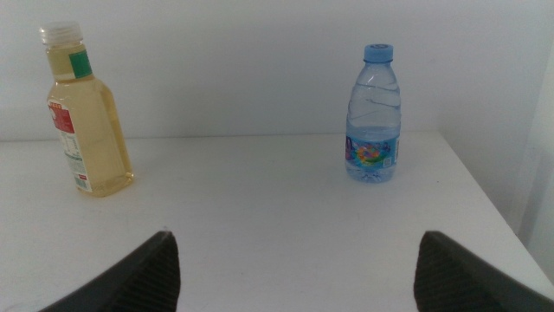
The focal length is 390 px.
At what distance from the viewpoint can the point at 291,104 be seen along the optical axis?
2.066ft

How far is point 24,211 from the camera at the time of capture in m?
0.475

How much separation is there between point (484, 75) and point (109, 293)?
0.626 meters

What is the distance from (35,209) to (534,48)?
70.2 cm

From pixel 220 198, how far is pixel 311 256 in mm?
154

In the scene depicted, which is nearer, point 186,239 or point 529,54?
point 186,239

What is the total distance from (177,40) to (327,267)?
41.0cm

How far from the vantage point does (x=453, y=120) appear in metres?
0.622

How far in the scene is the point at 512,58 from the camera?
22.39 inches

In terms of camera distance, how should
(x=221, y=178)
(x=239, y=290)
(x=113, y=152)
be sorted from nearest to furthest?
(x=239, y=290)
(x=113, y=152)
(x=221, y=178)

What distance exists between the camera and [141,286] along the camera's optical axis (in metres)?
0.089

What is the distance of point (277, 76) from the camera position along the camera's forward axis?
609 millimetres

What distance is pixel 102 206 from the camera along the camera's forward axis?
480 millimetres

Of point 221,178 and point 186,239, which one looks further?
point 221,178

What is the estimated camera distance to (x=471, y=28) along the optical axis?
0.554m

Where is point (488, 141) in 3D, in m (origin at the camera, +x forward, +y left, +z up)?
(0.633, -0.340, 0.023)

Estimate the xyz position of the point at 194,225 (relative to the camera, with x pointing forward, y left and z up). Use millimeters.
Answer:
(437, 92, -78)

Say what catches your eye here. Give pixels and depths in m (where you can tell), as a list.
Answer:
- juice bottle [82, 107]: 0.444 m
- water bottle [374, 113]
